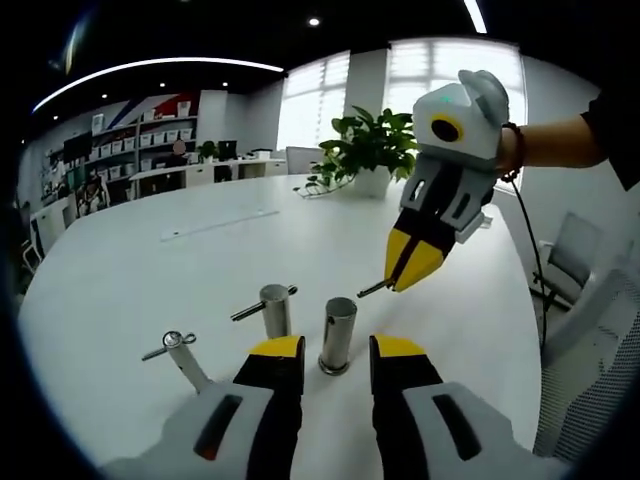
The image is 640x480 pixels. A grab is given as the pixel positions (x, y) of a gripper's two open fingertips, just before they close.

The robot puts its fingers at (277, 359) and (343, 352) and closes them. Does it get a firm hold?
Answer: No

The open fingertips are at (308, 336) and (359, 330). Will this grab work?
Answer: Yes

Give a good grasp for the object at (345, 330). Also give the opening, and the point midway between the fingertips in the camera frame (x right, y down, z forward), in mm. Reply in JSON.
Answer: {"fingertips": [[306, 340], [365, 335]], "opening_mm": 43, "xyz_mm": [3, 66, 137]}

